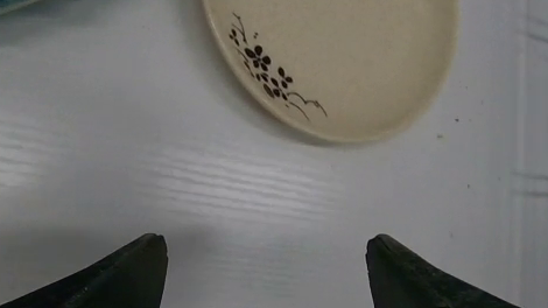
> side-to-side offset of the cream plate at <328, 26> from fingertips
2.9 cm right
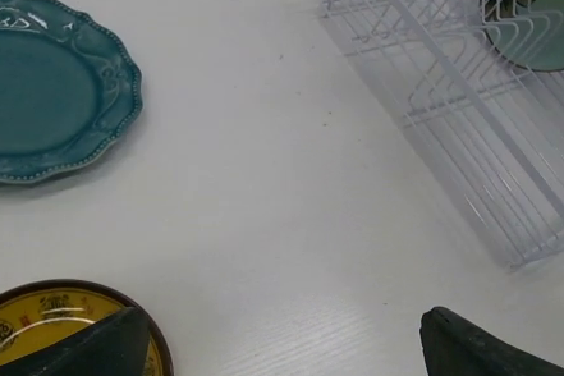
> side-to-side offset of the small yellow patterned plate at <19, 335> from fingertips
18.7 cm left
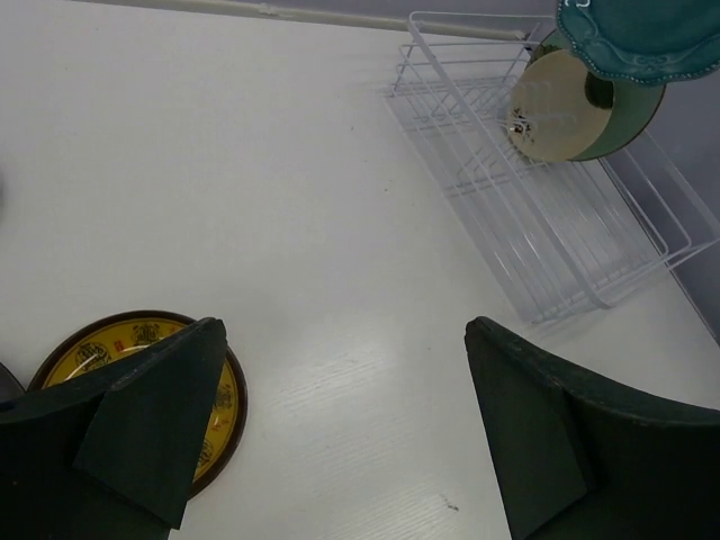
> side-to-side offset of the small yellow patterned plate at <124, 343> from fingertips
17.9 cm left
